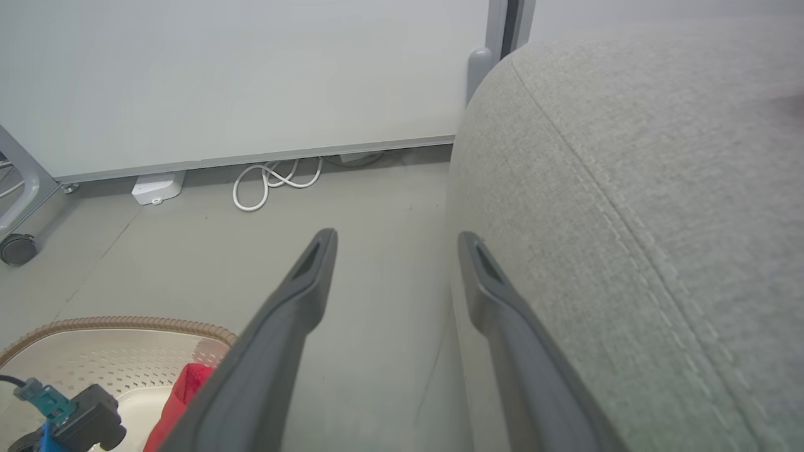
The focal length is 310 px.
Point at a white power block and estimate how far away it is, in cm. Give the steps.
Position in the image: (156, 186)
Edges: (131, 192), (181, 186)
Size in pixels = √((181 - 131)² + (192 - 186)²) = 50 px
Actual size ≈ 10.7 cm
Depth = focal length × actual size / size in pixels = 310 × 10.7 / 50 = 66.3 cm
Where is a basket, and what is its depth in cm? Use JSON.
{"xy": [126, 327], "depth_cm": 30.9}
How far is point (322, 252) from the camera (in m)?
0.093
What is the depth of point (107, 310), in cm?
50.4
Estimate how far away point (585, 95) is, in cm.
16.4
